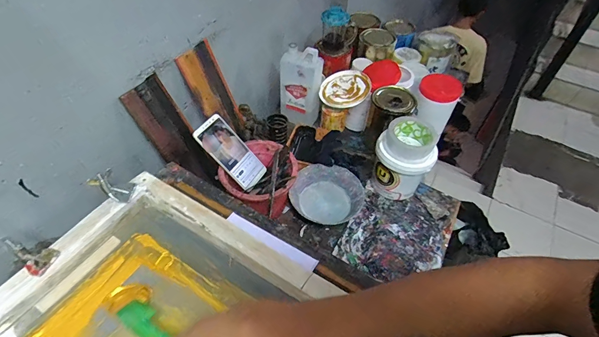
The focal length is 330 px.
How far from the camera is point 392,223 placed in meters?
0.74

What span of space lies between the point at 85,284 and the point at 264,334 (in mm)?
306

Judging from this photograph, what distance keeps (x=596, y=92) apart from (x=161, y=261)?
8.726ft

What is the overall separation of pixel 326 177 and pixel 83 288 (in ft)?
1.62

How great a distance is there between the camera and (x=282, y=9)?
947mm

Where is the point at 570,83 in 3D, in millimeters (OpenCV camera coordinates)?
(1665, -522, 2071)

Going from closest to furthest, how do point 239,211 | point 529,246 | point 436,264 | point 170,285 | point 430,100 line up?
point 170,285, point 239,211, point 436,264, point 430,100, point 529,246

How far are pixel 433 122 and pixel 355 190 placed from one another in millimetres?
350

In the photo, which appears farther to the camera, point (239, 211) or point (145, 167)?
point (145, 167)

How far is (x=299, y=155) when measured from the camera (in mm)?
838

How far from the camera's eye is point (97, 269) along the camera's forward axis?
483mm

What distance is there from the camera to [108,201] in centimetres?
50.7

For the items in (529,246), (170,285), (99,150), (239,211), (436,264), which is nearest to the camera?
(170,285)

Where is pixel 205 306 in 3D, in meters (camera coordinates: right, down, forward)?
(-0.128, 0.188, 0.455)

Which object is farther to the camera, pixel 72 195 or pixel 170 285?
pixel 72 195

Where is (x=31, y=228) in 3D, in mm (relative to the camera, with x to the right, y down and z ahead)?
(-453, 101, 564)

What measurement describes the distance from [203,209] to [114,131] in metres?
0.27

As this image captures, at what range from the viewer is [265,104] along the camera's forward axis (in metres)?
1.05

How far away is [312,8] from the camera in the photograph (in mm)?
1032

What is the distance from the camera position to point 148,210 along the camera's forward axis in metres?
0.55

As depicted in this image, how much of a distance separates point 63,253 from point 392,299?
432 mm

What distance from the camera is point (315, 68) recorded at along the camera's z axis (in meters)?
0.82
